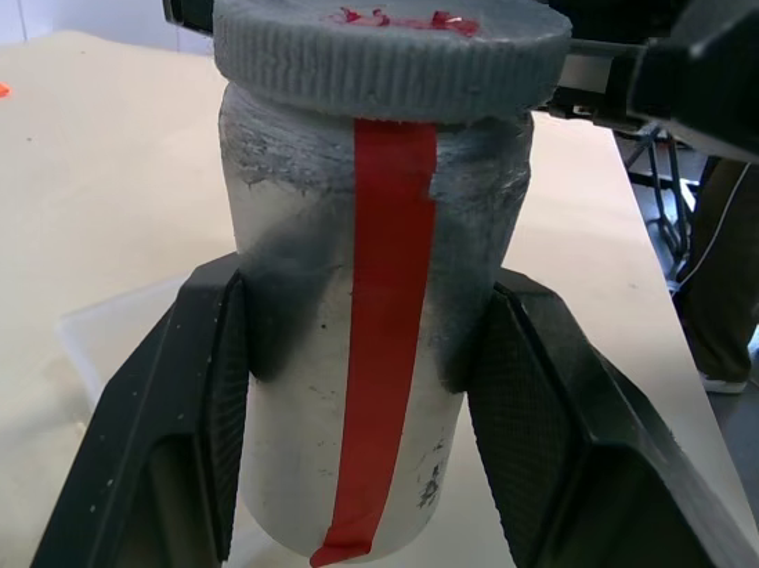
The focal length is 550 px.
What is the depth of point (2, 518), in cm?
17.7
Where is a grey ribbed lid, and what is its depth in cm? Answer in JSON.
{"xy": [351, 43], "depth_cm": 5.8}
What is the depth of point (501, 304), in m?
0.079
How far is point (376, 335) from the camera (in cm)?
7.3
